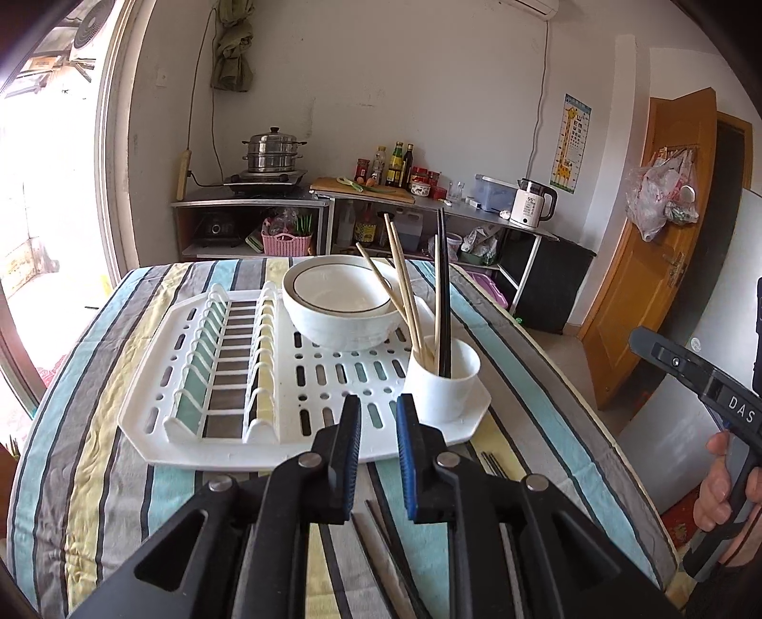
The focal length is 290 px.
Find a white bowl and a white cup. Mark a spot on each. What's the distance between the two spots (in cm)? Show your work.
White bowl: pixel (339, 332), depth: about 29.2 cm
White cup: pixel (440, 398), depth: about 25.5 cm
Offset across the image: about 11.2 cm
Depth offset = 29.2 - 25.5 = 3.7 cm
Straight-line distance = sqrt(offset across the image^2 + depth offset^2) = sqrt(11.2^2 + 3.7^2) = 11.8 cm
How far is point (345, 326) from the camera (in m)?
0.288
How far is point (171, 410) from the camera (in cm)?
22.7
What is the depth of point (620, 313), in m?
1.348
